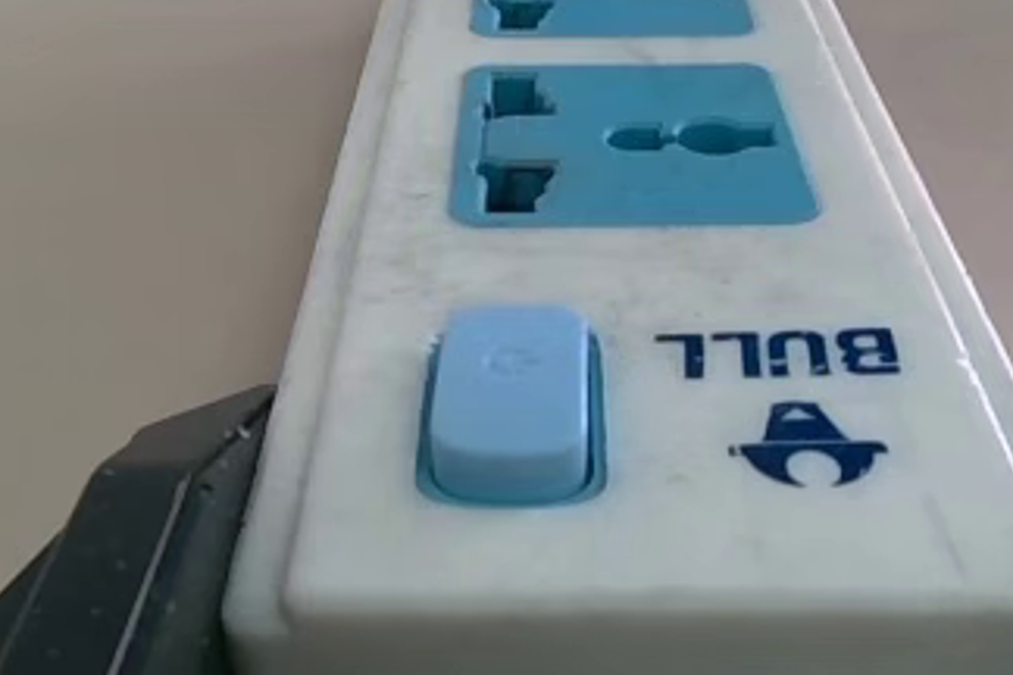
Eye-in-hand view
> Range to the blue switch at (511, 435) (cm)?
8.2 cm
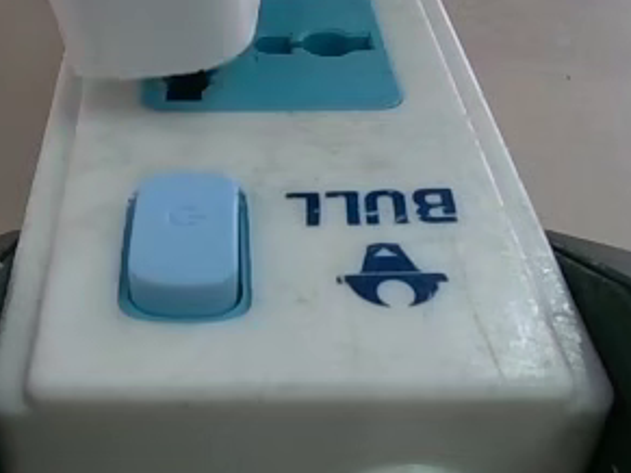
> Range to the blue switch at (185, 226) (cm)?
8.5 cm
